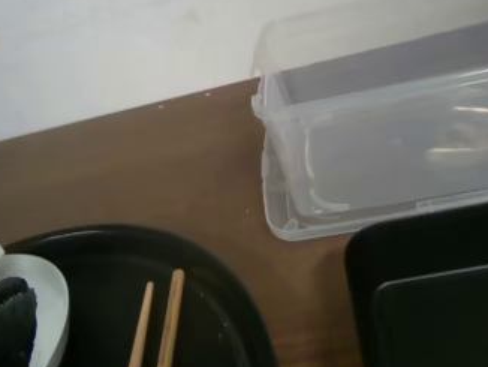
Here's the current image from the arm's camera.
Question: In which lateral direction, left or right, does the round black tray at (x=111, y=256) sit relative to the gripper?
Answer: left

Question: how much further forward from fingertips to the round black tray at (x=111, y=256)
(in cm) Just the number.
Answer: 23.2

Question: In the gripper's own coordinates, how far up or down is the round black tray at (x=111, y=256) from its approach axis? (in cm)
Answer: down by 18.0

